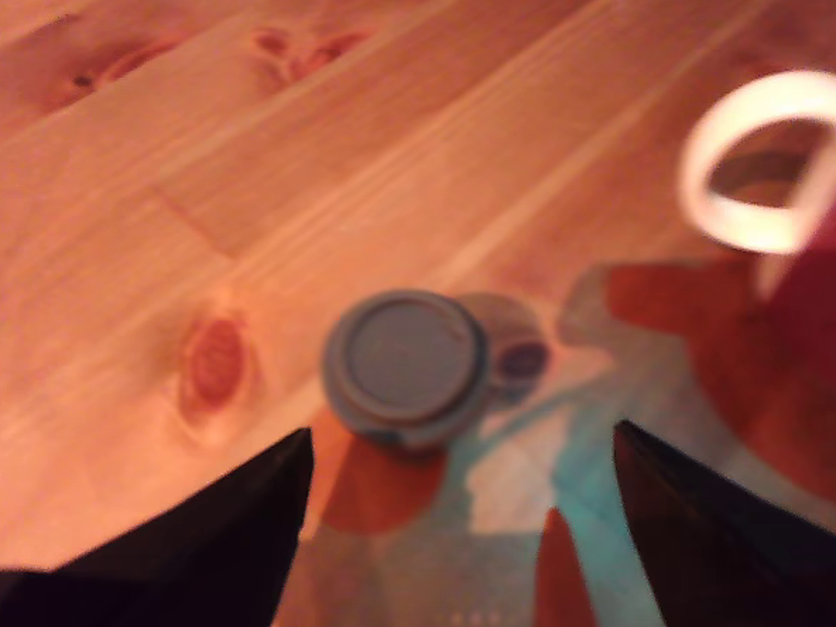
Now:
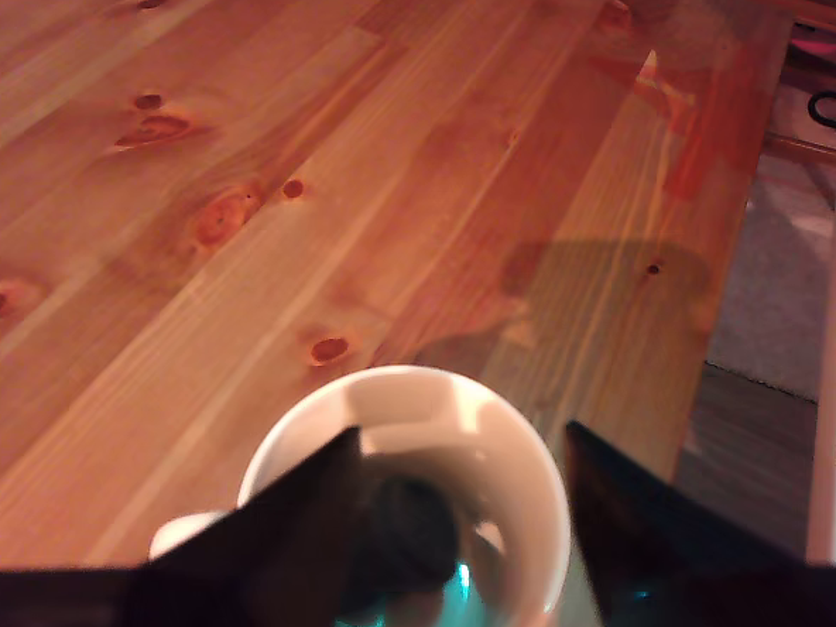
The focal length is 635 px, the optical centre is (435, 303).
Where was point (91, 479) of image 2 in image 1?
[525, 133]
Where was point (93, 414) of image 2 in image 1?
[524, 80]
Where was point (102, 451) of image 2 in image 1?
[535, 112]
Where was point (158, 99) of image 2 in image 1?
out of view
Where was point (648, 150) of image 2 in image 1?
out of view
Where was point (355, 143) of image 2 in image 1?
out of view
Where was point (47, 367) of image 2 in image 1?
[475, 32]
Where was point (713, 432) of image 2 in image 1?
out of view
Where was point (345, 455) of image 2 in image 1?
on the gripper
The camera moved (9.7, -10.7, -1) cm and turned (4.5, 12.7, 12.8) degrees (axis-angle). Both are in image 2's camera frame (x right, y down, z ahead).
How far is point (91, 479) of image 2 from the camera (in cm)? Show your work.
Same point in image 1: (525, 133)
Lens distortion: small
With the camera's turn undone = (525, 133) rotated by (-4.5, -12.7, -12.8) degrees = (351, 186)
Parallax in y = 186 - 479 = -293 px
Pixels from centre = 186 - 303 = -117 px
Depth = (focal length * move down - pixels from centre * move ahead) / parallax = (635 * (-10.7) - (-117) * (-1)) / (-293) = (-6794.5 - 117) / (-293) = -6911.5 / (-293) = 23.6 cm
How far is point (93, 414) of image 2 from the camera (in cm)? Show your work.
Same point in image 1: (524, 80)
Lens distortion: small
With the camera's turn undone = (524, 80) rotated by (-4.5, -12.7, -12.8) degrees = (338, 136)
Parallax in y = 136 - 414 = -278 px
Pixels from centre = 136 - 303 = -167 px
Depth = (focal length * move down - pixels from centre * move ahead) / parallax = (635 * (-10.7) - (-167) * (-1)) / (-278) = (-6794.5 - 167) / (-278) = -6961.5 / (-278) = 25.0 cm
